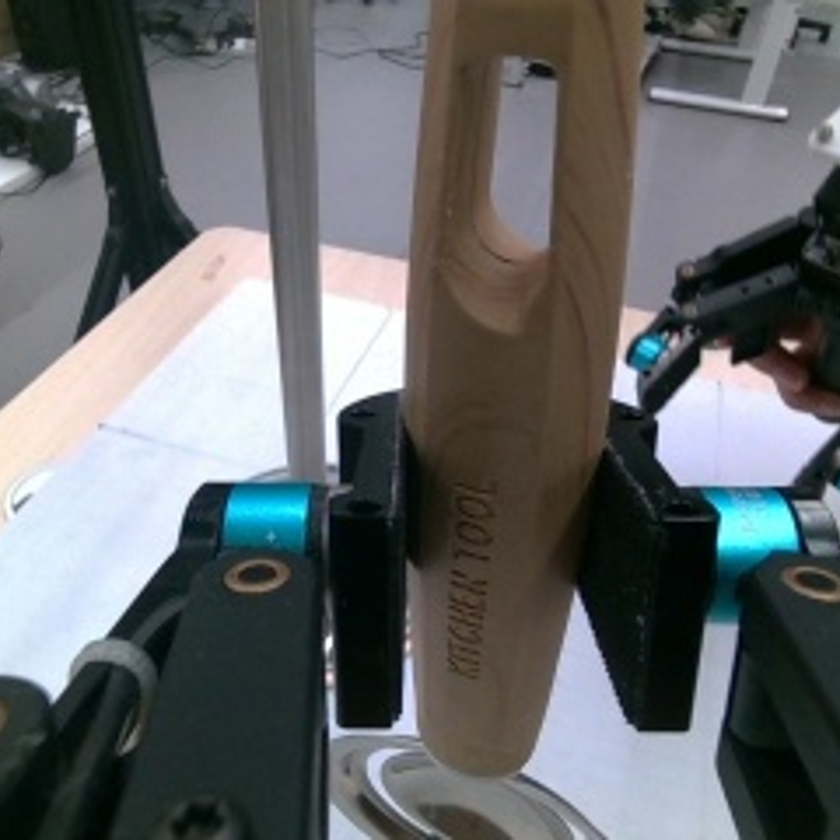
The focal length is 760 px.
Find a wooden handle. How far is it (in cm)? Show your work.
Pixel: (512, 306)
Edges: (409, 377), (608, 392)
Apparent size = √((608 − 409)² + (392 − 377)²) = 200 px
Actual size ≈ 2.3 cm
Depth = focal length × actual size / apparent size = 760 × 2.3 / 200 = 8.7 cm
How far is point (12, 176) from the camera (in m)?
2.04
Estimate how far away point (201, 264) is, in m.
0.67
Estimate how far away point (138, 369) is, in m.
0.55
